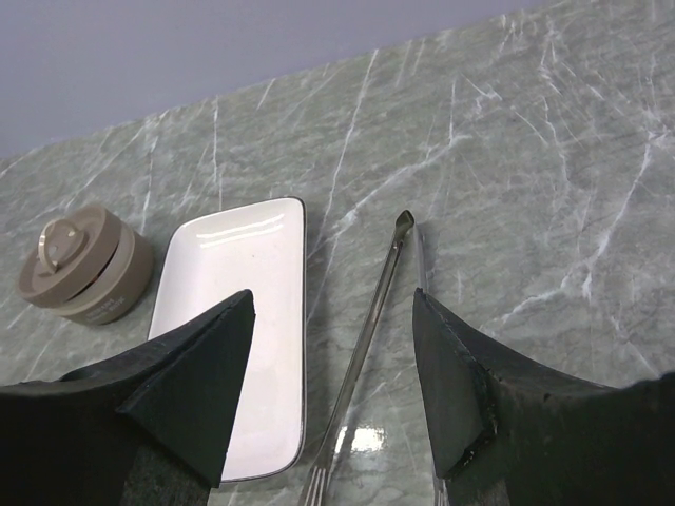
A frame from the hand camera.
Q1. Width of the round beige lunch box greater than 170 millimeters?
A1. no

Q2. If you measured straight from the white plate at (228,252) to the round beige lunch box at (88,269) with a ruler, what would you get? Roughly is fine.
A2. around 133 millimeters

